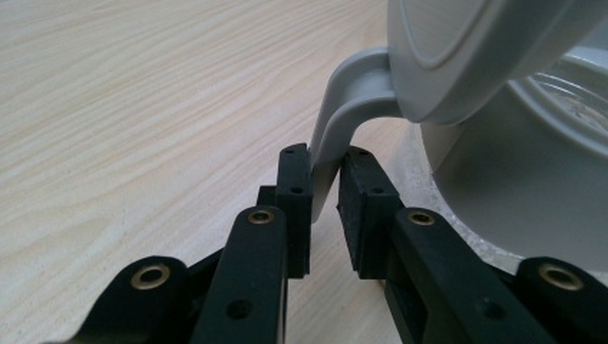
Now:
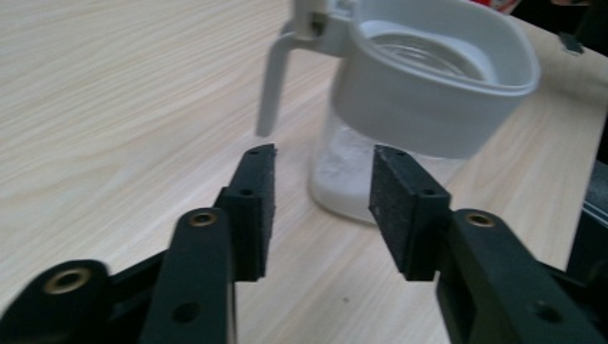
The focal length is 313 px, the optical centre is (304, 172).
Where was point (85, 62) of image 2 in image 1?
[83, 79]
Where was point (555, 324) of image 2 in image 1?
on the gripper
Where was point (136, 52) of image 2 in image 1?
[143, 65]
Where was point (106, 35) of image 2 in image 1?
[111, 45]
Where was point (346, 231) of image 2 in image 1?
hidden
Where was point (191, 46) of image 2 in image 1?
[207, 55]
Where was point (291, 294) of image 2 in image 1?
out of view
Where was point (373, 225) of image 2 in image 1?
hidden
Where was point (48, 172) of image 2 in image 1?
[20, 230]
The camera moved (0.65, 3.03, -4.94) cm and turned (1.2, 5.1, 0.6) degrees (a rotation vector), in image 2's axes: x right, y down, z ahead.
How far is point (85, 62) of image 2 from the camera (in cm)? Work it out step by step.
Same point in image 1: (83, 79)
Lens distortion: small
Without the rotation = (83, 79) rotated by (-1.2, -5.1, -0.6) degrees = (39, 82)
Disparity in x = 39 - 85 = -46 px
Pixels from centre = 39 - 304 = -265 px
Depth = (focal length * move right - pixels from centre * move ahead) / disparity = (313 * 0.65 - (-265) * (-4.94)) / (-46) = (203.45 - 1309.1) / (-46) = -1105.65 / (-46) = 24.0 cm
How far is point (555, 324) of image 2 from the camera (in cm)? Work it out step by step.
Same point in image 1: it moves with the camera, so can't triangulate
Estimated depth: about 4.8 cm
